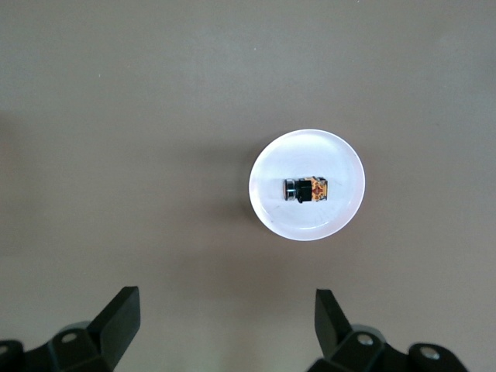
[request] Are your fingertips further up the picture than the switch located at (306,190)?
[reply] No.
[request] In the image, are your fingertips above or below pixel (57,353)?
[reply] The fingertips appear above pixel (57,353) in the image.
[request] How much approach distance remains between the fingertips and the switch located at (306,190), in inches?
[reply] 12.1 in from the fingertips.
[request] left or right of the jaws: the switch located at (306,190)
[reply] Confirmed: right.
